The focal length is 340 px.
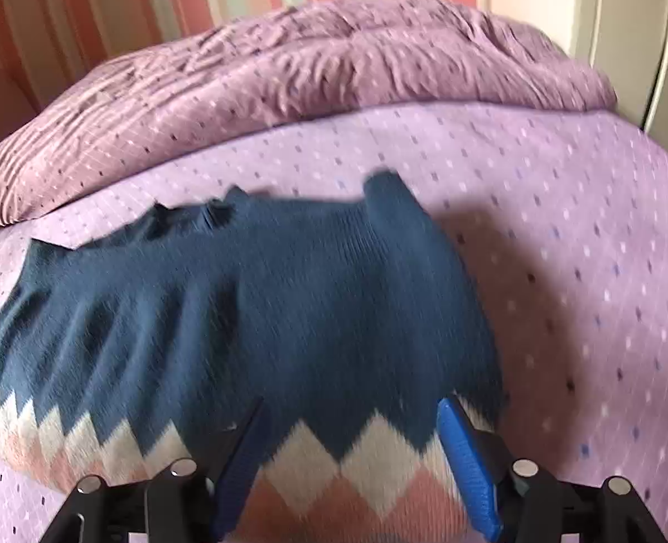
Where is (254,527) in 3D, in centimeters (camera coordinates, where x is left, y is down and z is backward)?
(4.5, 13.5, -14.4)

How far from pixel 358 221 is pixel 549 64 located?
641mm

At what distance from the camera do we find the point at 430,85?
481mm

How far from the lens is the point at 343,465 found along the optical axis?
0.156 m

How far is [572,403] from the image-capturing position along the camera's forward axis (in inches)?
7.43

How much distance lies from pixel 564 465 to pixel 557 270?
0.170 meters

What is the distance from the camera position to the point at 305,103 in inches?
19.73

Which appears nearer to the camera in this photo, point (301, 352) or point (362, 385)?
point (362, 385)

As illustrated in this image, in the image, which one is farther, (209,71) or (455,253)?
(209,71)

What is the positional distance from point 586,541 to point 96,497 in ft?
0.385

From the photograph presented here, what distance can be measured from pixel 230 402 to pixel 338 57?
50.7 centimetres

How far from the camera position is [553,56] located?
0.560m

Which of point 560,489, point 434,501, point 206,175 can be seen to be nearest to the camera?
point 560,489

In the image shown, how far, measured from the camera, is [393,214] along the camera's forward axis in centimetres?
26.2

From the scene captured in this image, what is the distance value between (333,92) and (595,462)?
1.868ft

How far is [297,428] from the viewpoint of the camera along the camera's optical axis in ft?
0.578

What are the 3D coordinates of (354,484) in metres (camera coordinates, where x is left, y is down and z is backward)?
(-0.009, 0.105, -0.147)

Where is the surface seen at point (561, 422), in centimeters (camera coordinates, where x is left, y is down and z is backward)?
(-15.7, 10.1, -18.2)

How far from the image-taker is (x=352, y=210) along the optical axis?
0.936ft

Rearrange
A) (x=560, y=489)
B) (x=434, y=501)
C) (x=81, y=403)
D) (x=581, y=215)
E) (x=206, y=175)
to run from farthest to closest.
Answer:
(x=206, y=175) → (x=581, y=215) → (x=81, y=403) → (x=434, y=501) → (x=560, y=489)

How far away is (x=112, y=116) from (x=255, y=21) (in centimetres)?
34.5

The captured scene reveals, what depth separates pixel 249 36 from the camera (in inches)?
22.14

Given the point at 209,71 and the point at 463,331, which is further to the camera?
the point at 209,71
